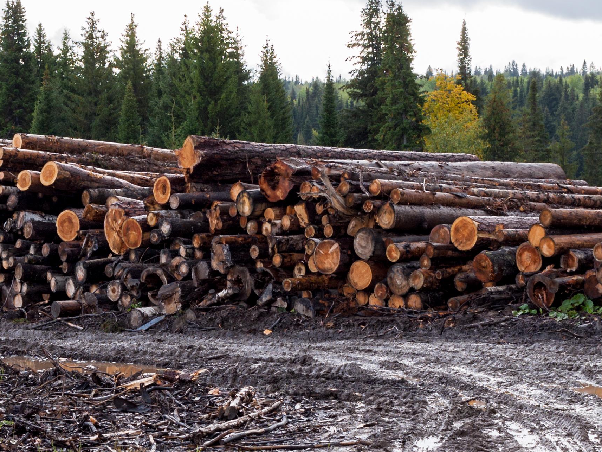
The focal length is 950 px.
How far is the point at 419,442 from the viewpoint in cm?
733

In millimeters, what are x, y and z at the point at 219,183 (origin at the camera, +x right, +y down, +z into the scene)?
(-1445, -739, 16596)

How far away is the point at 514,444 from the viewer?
723 cm

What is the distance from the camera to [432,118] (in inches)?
2397

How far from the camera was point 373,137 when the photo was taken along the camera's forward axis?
170 feet

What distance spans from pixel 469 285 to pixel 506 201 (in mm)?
2513

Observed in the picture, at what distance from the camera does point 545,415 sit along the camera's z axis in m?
8.31

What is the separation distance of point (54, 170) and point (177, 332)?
4.52 metres

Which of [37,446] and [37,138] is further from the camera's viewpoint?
[37,138]

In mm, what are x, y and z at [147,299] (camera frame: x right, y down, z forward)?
(-2659, 1268, 16230)

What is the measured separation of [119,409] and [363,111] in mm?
45456

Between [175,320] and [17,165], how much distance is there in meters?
5.11

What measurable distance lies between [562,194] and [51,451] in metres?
14.0

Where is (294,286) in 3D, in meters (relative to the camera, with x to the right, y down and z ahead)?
(-0.12, 0.99, 15.69)

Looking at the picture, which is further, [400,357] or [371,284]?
[371,284]

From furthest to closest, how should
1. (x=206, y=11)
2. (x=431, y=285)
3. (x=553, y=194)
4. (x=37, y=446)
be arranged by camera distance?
1. (x=206, y=11)
2. (x=553, y=194)
3. (x=431, y=285)
4. (x=37, y=446)

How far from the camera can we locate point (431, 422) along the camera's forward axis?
8.14m

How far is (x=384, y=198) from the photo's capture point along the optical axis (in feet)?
49.8

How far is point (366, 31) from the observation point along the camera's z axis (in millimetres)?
53330

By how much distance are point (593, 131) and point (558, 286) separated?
57981 millimetres

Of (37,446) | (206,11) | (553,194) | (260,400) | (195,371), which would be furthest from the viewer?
(206,11)

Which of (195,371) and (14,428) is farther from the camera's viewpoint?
(195,371)

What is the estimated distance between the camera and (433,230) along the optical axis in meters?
15.0
